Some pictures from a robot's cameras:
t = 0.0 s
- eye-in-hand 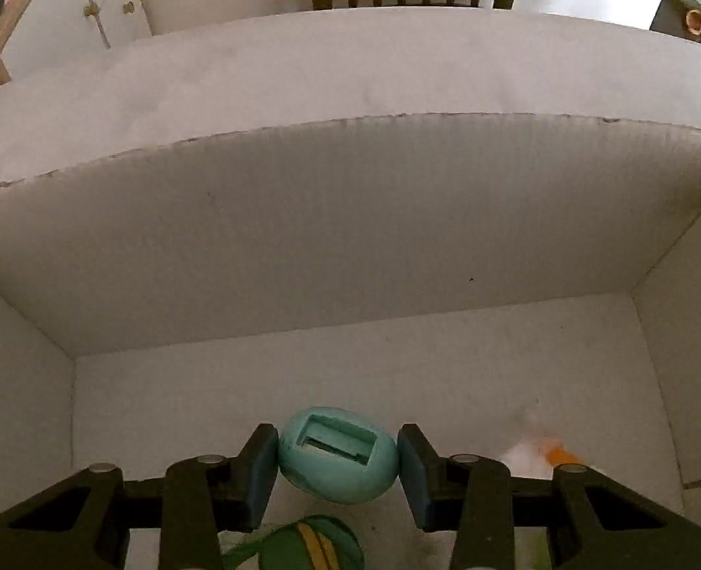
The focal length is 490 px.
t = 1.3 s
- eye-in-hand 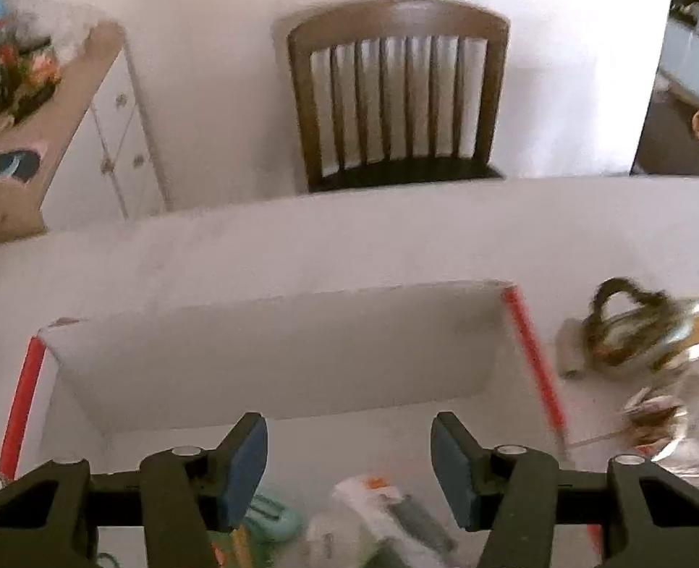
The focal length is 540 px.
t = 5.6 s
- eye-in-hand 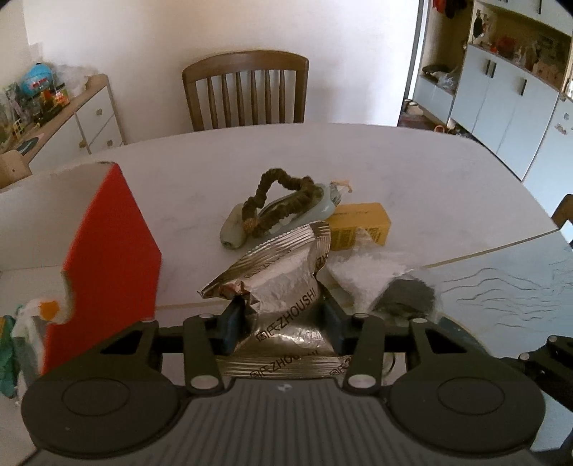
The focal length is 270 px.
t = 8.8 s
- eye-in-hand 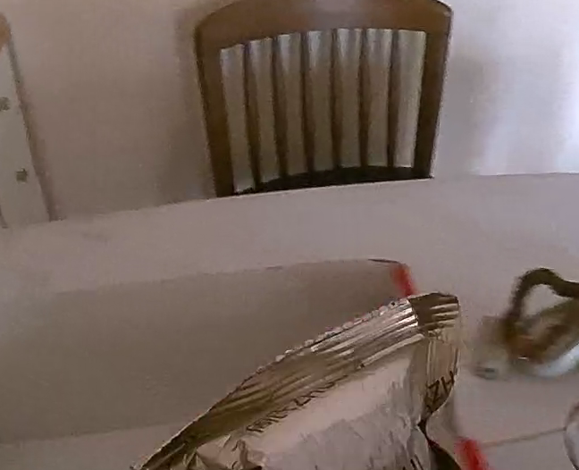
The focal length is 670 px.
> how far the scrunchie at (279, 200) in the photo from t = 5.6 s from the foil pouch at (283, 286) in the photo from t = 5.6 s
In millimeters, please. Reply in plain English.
103 millimetres or so.
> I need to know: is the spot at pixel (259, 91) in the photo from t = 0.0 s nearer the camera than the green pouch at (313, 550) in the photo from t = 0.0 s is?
no
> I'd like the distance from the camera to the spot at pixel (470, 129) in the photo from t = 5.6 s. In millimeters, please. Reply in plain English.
About 1802 millimetres from the camera.
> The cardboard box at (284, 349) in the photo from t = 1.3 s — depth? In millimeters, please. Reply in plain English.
312 millimetres, roughly.
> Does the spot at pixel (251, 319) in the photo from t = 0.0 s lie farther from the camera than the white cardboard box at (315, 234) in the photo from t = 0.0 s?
yes
